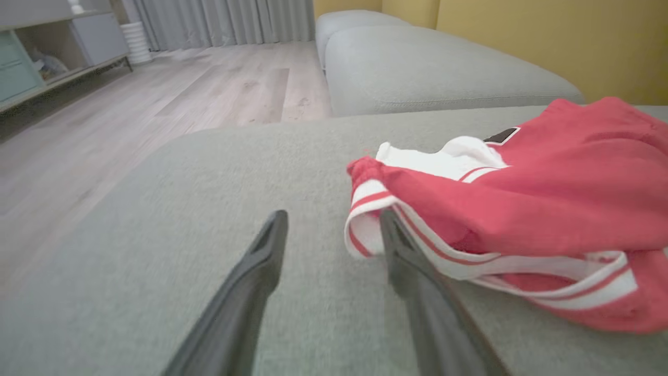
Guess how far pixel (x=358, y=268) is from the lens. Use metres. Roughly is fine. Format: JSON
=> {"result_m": 0.17}
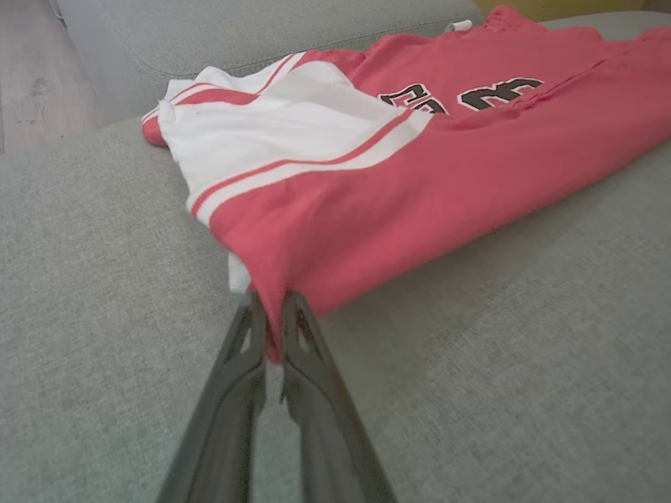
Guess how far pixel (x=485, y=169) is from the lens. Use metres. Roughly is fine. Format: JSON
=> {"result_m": 0.19}
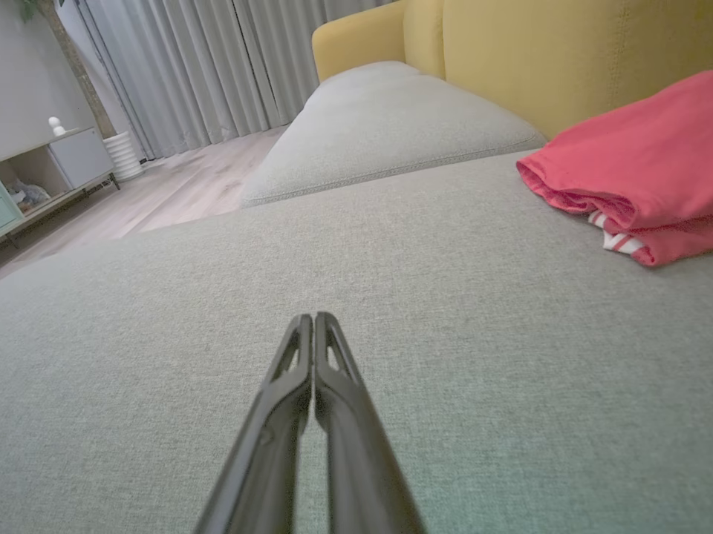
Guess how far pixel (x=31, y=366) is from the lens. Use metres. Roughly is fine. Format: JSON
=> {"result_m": 0.25}
